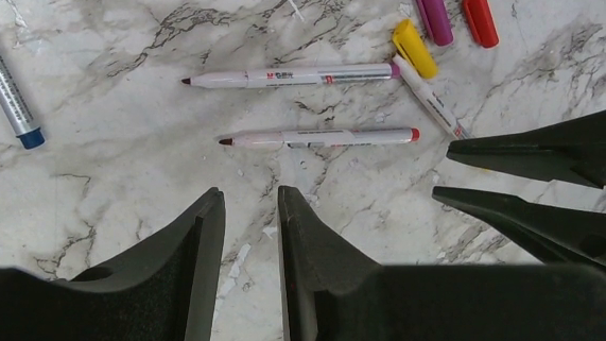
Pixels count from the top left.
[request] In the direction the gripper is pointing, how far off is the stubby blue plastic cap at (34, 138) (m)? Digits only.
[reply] 0.038
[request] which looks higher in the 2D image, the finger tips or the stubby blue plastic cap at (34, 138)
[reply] The stubby blue plastic cap at (34, 138).
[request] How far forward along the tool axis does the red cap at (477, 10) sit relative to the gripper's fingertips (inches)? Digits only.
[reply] 6.2
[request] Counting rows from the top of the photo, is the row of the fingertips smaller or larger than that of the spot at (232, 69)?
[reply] Larger.
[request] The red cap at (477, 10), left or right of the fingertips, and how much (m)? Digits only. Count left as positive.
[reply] -0.143
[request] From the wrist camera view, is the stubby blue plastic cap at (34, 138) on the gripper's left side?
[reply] Yep.
